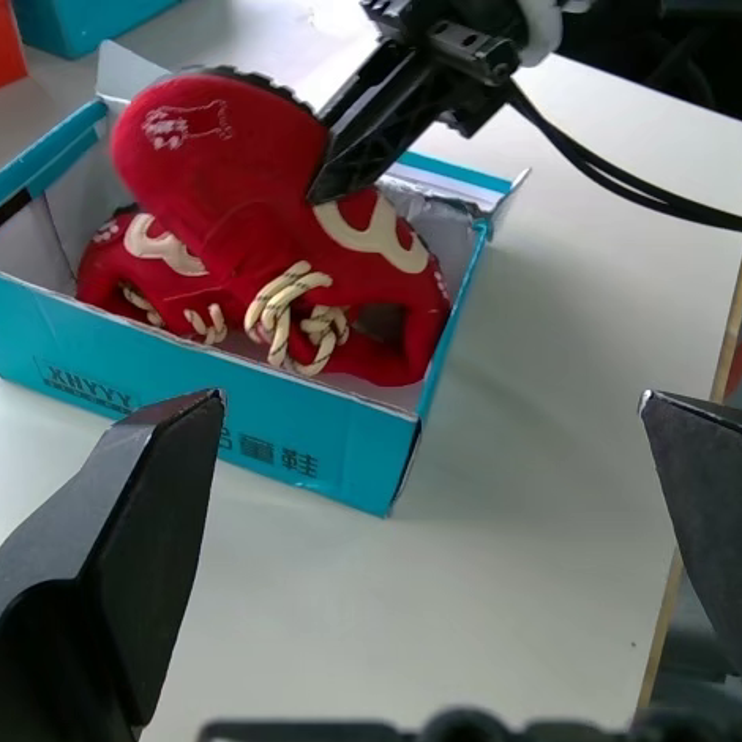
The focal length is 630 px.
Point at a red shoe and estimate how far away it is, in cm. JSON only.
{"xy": [217, 150], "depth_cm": 24.5}
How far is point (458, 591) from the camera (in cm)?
26.8
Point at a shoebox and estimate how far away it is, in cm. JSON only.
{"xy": [337, 434], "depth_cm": 24.3}
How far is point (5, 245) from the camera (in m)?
0.281
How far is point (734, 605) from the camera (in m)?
0.077
